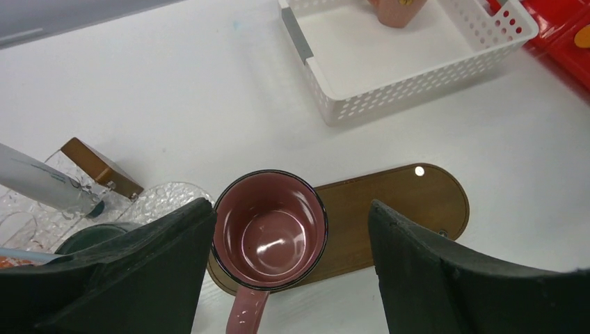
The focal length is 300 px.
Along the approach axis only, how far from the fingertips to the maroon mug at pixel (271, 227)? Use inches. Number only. 3.1
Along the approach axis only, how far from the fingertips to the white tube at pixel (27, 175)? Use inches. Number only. 2.5
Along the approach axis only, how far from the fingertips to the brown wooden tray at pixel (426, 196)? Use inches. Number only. 4.7
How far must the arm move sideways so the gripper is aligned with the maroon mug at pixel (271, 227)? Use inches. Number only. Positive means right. -1.0
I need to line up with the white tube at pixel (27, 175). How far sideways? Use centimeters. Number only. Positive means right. -21.5
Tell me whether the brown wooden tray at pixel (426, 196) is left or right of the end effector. right
